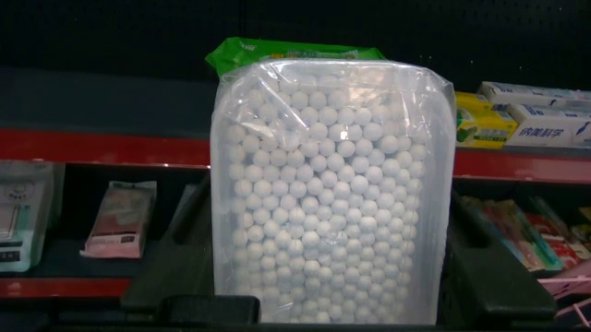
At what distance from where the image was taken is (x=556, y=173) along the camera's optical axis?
0.454 metres

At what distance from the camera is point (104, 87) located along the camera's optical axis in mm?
451

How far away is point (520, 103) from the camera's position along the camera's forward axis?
0.467 meters

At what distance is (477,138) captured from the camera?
1.393 feet

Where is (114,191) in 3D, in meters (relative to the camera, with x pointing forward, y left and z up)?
(0.774, 0.458, -0.067)

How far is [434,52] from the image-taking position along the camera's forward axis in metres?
0.648

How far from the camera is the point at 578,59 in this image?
67.9cm

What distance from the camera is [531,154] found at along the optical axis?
1.445ft

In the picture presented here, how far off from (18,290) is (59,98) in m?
0.501

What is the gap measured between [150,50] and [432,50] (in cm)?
58.5

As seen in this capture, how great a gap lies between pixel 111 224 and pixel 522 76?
1024mm

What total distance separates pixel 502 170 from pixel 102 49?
0.737 metres

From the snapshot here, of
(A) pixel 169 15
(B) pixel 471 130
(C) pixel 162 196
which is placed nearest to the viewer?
(B) pixel 471 130

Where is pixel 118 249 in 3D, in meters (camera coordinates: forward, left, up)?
(0.678, 0.393, -0.190)

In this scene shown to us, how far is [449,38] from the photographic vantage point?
0.632m

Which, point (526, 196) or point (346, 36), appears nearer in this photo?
point (346, 36)

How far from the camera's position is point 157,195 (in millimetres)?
803

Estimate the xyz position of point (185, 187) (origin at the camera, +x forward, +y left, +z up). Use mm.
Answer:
(823, 294, -61)

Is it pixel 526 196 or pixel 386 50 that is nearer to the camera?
pixel 386 50

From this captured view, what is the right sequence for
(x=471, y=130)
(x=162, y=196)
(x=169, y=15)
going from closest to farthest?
(x=471, y=130) < (x=169, y=15) < (x=162, y=196)

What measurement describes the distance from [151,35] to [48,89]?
0.228 meters

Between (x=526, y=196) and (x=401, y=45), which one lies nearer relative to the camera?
(x=401, y=45)

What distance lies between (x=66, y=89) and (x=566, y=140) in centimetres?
74.5
